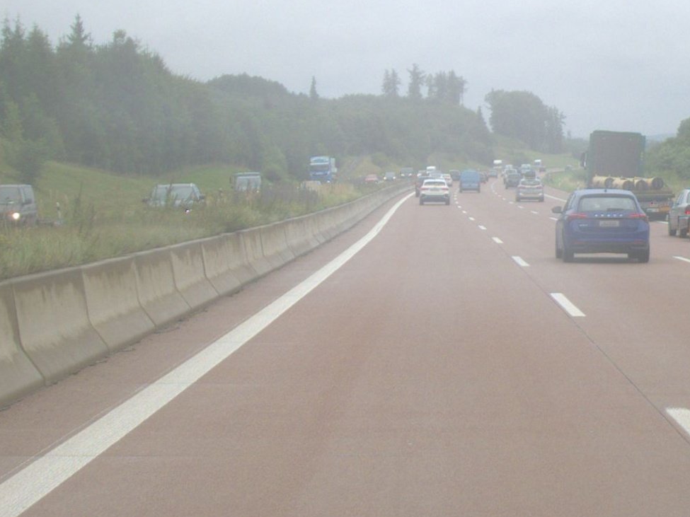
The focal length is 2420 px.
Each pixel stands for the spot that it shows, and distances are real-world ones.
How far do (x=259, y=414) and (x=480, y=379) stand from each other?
3251 millimetres

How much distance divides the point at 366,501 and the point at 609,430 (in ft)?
11.9

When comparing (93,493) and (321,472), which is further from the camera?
(321,472)

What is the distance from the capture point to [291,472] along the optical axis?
515 inches

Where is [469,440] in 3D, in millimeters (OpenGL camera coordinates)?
(753, -1098, -14662)

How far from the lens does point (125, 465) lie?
13441 millimetres

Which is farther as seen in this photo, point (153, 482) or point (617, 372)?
point (617, 372)

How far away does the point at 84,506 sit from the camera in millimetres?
11790

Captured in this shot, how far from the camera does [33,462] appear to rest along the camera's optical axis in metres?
13.6

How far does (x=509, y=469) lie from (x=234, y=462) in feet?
5.11

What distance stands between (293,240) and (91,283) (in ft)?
79.9

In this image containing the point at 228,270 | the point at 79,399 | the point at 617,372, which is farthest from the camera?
the point at 228,270

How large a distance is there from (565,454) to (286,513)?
9.71ft

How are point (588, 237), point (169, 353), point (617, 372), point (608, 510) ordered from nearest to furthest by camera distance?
point (608, 510), point (617, 372), point (169, 353), point (588, 237)

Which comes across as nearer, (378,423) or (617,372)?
(378,423)

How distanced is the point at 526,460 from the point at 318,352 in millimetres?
8923

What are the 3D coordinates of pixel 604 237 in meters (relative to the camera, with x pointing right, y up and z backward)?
(4.94, 0.39, -46.04)

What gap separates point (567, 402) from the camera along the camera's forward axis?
1717cm

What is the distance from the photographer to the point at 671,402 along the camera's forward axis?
56.2 ft

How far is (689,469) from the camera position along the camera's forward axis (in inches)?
518

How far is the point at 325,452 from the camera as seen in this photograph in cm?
1402

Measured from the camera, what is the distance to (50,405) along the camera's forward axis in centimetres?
1702

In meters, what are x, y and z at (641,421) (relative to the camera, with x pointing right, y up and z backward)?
(1.94, -1.07, -15.81)
